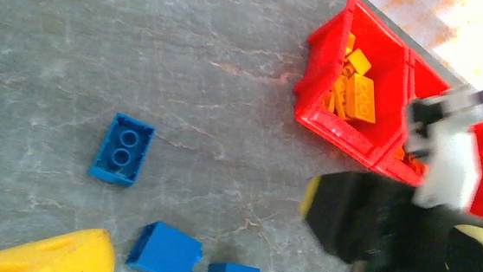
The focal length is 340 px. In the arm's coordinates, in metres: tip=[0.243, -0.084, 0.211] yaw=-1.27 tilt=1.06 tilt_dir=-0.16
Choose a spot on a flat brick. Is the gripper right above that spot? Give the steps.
Flat brick: pixel (122, 149)
Spot straight below the gripper: (104, 266)
Gap right in the image ≈ -0.007 m (measured in the arm's xy plane; from this camera angle, the point appears right of the landing spot)
Gap up in the image ≈ 0.081 m
Image right, in the arm's axes = (cos(yaw), sin(yaw)) = (cos(-1.27), sin(-1.27)) = (0.296, -0.955)
Image up, in the arm's axes = (-sin(yaw), cos(yaw)) = (0.955, 0.296)
Move = gap right × image right + gap up × image up = -0.007 × (0.296, -0.955) + 0.081 × (0.955, 0.296) = (0.075, 0.031) m
New position = tip + move = (0.243, -0.084) + (0.075, 0.031) = (0.318, -0.053) m
Distance to move = √(0.075² + 0.031²) = 0.081 m
Lined up (within 0.02 m)? 0.081 ≥ 0.02, so no
